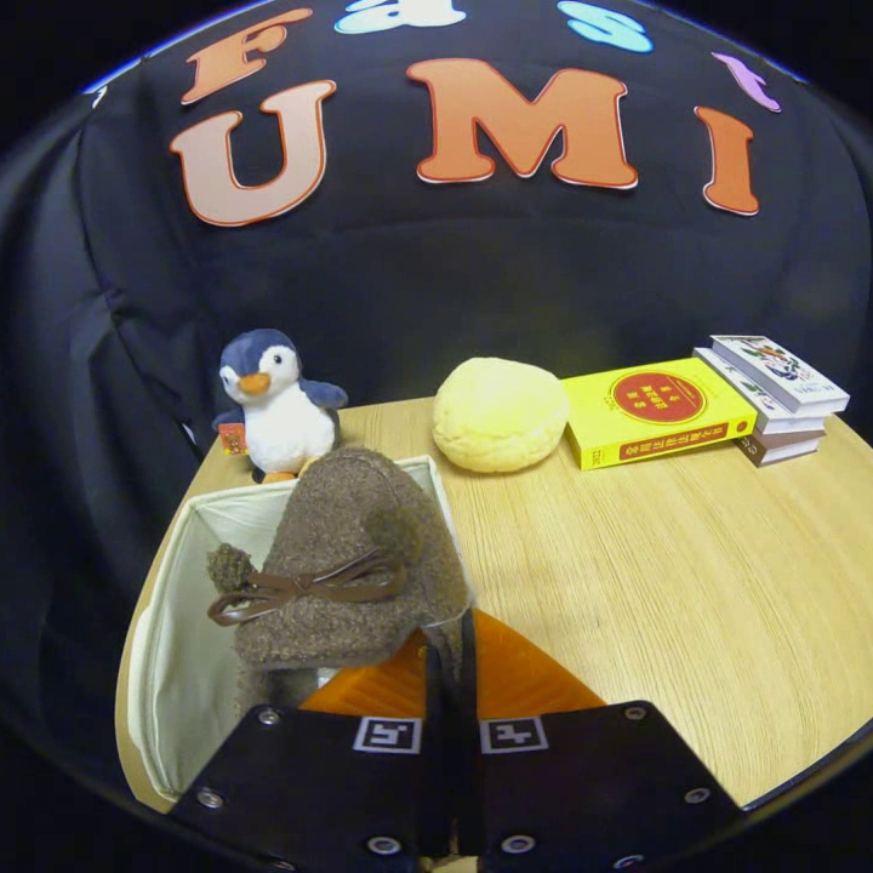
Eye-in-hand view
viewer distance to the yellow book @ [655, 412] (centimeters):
47.3
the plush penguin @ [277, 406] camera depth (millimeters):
442
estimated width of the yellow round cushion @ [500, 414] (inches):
6.3
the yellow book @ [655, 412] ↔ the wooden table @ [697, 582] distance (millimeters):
258
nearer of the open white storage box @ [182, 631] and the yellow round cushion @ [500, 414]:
open white storage box
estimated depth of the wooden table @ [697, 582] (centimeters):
32.0
